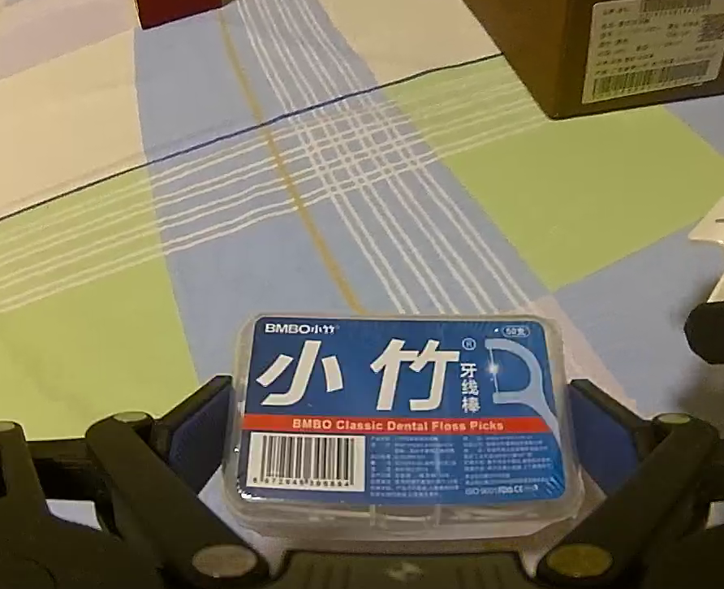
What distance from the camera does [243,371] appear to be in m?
0.140

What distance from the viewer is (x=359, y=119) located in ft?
1.070

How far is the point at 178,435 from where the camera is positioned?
0.112m

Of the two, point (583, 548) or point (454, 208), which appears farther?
point (454, 208)

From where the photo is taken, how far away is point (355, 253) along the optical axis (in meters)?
0.268

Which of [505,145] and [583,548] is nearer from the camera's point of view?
[583,548]

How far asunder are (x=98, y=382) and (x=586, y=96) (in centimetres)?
28.3

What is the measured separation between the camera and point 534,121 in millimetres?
317

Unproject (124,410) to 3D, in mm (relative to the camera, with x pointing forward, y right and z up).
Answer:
(227, -95, -47)

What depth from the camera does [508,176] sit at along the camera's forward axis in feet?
0.953

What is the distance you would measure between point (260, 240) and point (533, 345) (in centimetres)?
16.5

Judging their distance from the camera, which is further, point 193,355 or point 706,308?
point 193,355

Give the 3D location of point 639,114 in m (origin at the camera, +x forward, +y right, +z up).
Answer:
(0.315, 0.162, 0.103)

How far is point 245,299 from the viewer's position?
0.844 feet

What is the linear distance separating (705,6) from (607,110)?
8.5cm

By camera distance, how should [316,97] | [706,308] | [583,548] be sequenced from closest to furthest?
[583,548] < [706,308] < [316,97]

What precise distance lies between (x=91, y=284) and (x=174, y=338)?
0.058 meters

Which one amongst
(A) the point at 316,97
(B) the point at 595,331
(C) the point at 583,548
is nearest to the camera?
(C) the point at 583,548

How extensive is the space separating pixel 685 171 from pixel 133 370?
287 millimetres

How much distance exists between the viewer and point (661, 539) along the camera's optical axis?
2.64 inches

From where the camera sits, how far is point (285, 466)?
126 mm

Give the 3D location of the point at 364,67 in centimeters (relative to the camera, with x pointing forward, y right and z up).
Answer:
(35.8, 0.1, 14.0)

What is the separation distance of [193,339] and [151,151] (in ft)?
0.444
